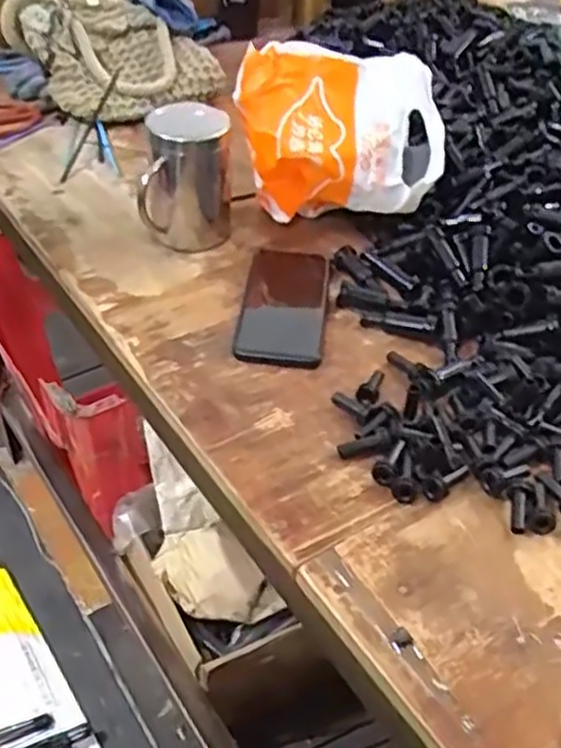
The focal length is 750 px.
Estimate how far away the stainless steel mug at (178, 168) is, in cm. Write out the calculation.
Edge pixels: (184, 102), (182, 252)
True size ~ 14.6 cm
Size in pixels = sqrt((184 - 182)**2 + (252 - 102)**2) = 150 px
Distance from the camera = focal length * true size / size in pixels = 750 * 14.6 / 150 = 73.0 cm
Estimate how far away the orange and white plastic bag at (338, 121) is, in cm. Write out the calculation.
Edge pixels: (244, 131), (444, 131)
True size ~ 20.1 cm
Size in pixels = 444 - 244 = 200 px
Distance from the camera = focal length * true size / size in pixels = 750 * 20.1 / 200 = 75.4 cm
